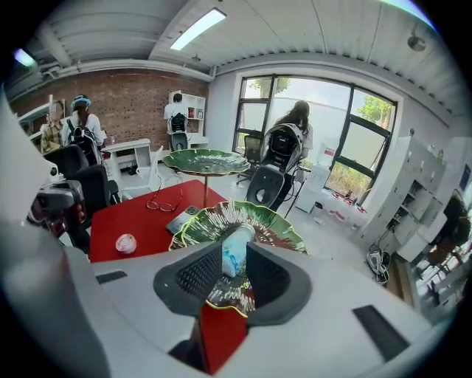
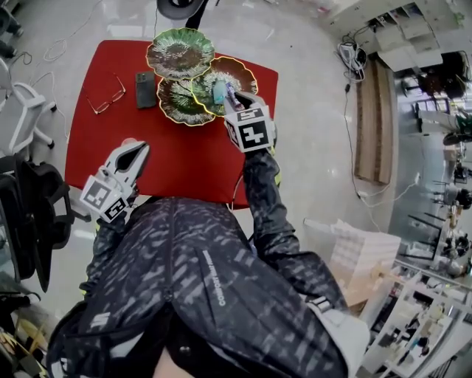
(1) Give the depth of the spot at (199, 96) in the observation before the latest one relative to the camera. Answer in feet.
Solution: 8.8 feet
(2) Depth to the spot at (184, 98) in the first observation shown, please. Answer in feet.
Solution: 7.8 feet
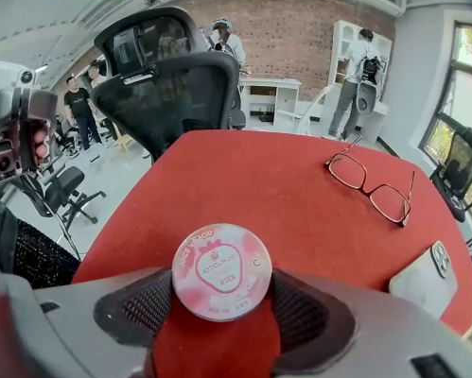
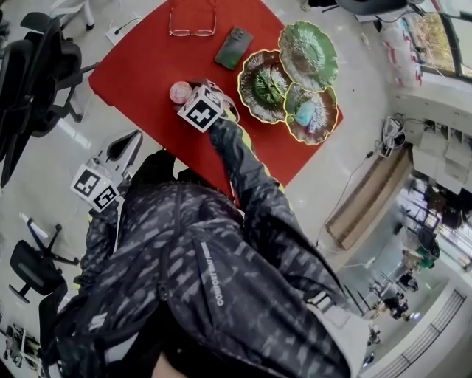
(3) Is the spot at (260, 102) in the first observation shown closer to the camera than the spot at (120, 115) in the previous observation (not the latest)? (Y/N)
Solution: N
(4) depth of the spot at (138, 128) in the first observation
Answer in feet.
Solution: 6.9 feet
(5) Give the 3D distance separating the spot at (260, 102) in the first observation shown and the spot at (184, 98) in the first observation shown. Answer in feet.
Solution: 6.7 feet
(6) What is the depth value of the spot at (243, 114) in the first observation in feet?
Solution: 9.5 feet
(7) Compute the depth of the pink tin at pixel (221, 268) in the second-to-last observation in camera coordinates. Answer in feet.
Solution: 0.3 feet
